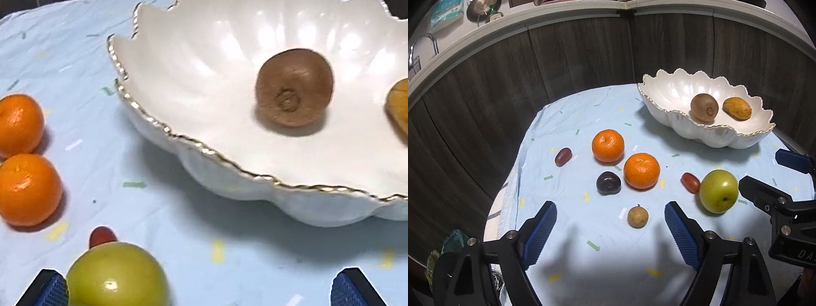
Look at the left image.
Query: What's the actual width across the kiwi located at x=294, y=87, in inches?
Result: 2.1
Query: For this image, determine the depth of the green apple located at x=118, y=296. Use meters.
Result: 0.144
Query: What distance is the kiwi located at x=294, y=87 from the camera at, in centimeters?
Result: 23.9
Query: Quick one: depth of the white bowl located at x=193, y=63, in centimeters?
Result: 31.9
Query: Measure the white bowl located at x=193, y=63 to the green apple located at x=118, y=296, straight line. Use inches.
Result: 8.9
